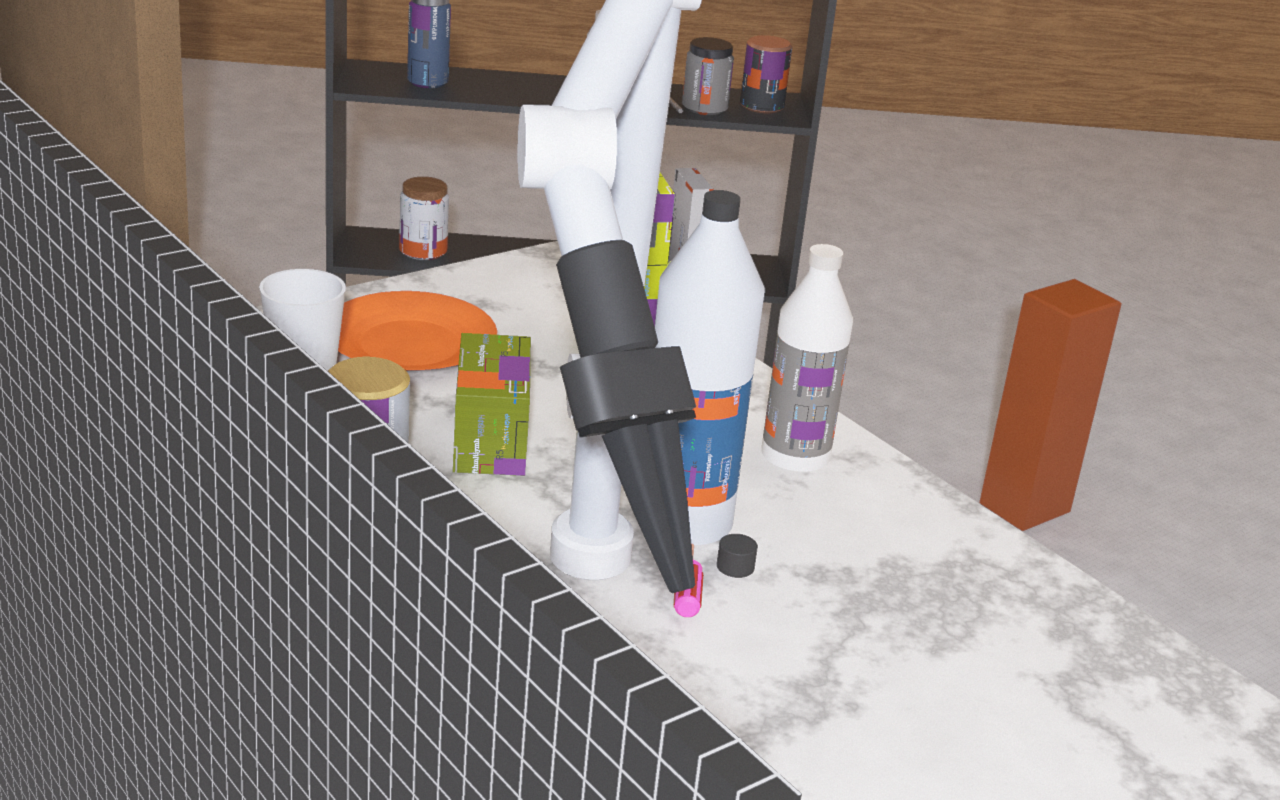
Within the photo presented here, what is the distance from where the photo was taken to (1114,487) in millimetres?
3105

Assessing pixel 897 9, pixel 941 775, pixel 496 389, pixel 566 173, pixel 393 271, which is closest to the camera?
pixel 566 173

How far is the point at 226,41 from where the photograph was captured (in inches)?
182.89

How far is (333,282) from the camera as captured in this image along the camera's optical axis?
1.672 meters

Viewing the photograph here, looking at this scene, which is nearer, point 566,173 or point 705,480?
point 566,173

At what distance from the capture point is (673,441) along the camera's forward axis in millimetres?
1105

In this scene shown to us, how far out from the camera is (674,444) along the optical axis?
3.626ft

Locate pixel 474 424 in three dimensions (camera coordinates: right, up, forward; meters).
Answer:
(-0.150, -0.022, 1.571)

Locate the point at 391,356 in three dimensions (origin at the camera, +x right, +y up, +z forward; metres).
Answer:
(-0.253, 0.044, 1.773)

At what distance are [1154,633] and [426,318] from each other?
81.4 cm

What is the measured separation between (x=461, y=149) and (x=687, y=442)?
2900 millimetres

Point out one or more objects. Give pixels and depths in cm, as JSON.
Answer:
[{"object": "plate", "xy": [410, 328], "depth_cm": 183.0}, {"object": "bottle", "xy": [715, 356], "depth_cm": 143.5}]

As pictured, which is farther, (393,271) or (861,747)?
(393,271)

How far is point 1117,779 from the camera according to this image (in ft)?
4.265

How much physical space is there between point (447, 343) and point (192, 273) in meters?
0.832

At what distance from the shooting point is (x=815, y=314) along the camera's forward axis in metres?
1.579

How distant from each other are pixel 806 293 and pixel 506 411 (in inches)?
11.52

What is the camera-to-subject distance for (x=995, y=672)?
1402 millimetres
